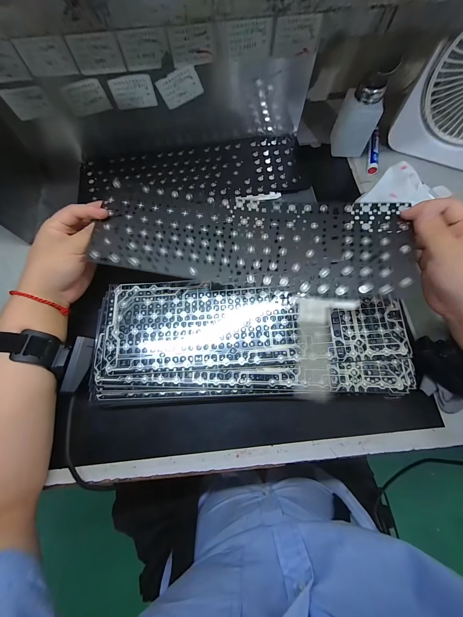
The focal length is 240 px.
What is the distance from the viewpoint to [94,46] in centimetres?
30.4

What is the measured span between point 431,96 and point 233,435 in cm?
56.1

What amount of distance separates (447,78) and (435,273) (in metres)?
0.313

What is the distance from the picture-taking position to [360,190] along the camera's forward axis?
407 mm

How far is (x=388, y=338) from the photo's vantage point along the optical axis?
283 millimetres

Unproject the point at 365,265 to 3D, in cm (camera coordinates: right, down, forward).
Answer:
(14.5, -4.6, 25.7)

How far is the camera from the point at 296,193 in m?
0.401

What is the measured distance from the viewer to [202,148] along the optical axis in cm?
43.6

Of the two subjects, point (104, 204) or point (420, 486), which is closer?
point (104, 204)

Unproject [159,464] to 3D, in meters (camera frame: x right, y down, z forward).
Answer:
(-0.086, 0.186, 0.282)

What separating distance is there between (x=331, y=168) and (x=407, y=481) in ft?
4.529

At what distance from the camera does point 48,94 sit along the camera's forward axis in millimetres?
343

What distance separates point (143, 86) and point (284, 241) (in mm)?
317

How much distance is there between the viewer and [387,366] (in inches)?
10.82

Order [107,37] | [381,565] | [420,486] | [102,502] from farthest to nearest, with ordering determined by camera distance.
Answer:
[420,486]
[102,502]
[107,37]
[381,565]

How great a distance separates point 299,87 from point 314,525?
59.9 centimetres

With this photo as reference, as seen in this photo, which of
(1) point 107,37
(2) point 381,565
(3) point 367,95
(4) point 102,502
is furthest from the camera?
(4) point 102,502

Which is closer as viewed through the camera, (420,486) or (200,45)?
(200,45)

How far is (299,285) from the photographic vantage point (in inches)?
10.52

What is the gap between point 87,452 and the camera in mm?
310

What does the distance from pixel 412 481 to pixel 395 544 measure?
1.196m

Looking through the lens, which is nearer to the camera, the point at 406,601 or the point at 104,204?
the point at 406,601

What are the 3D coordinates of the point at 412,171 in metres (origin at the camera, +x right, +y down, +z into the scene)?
(0.274, -0.208, 0.360)
